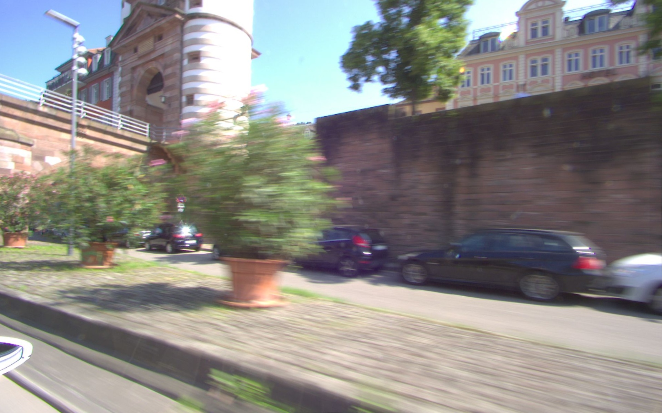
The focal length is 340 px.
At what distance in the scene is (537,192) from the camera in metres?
9.65

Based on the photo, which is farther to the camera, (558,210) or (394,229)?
(394,229)

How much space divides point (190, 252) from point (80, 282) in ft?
39.8

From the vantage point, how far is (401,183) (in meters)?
12.0

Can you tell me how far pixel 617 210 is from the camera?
8624 millimetres

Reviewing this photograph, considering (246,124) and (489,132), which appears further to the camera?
(489,132)

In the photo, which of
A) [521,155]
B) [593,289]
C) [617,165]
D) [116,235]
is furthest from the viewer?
[521,155]

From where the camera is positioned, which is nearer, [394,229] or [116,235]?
[116,235]

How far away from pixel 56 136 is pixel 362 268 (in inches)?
724

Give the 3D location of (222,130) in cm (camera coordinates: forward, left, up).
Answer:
(451, 145, 105)

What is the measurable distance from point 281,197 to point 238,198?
53 centimetres

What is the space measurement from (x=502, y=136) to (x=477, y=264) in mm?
4692

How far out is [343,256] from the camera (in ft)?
33.4

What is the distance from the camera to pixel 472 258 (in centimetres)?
765

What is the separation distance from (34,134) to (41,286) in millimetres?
16671

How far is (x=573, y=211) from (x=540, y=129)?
2382mm

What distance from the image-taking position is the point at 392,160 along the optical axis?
12.2 meters

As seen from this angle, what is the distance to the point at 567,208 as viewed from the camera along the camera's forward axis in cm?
924

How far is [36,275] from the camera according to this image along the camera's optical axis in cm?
638

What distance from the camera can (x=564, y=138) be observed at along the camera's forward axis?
9.33 m

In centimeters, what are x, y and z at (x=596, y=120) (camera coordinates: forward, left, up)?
(894, -701, 235)

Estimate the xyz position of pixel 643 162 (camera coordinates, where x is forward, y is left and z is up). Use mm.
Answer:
(8386, -7728, 1187)

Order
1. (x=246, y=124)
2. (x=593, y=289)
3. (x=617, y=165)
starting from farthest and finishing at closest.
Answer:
(x=617, y=165)
(x=593, y=289)
(x=246, y=124)
